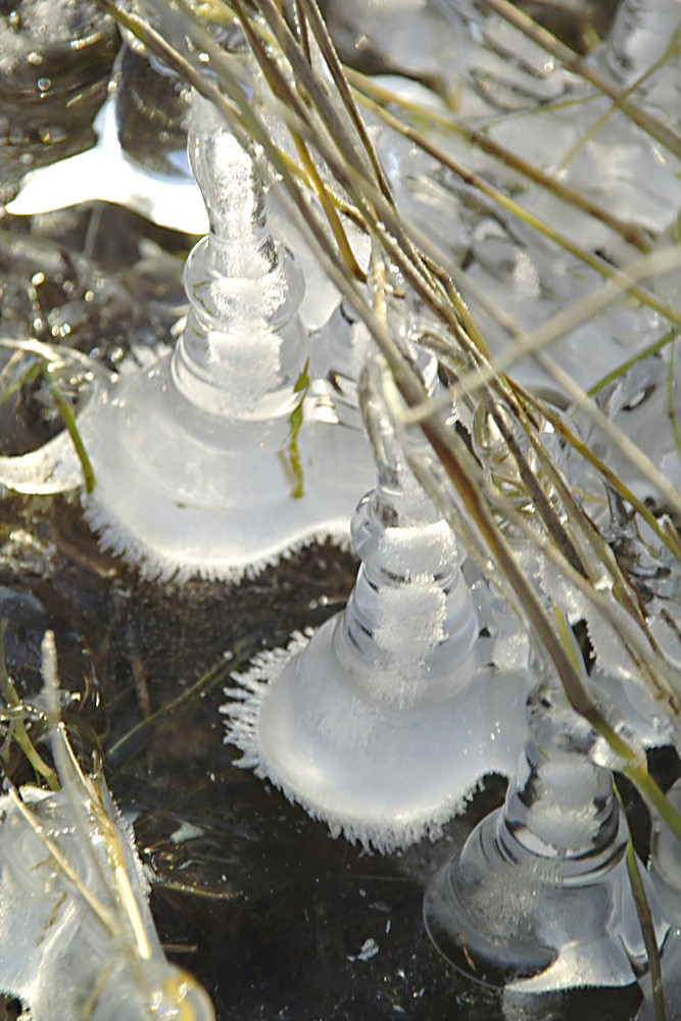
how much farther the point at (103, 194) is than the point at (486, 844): 15.3 cm
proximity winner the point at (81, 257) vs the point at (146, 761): The point at (146, 761)
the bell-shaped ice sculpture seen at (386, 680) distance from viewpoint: 39.4 cm
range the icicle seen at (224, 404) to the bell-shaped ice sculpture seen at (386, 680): 9.2 cm
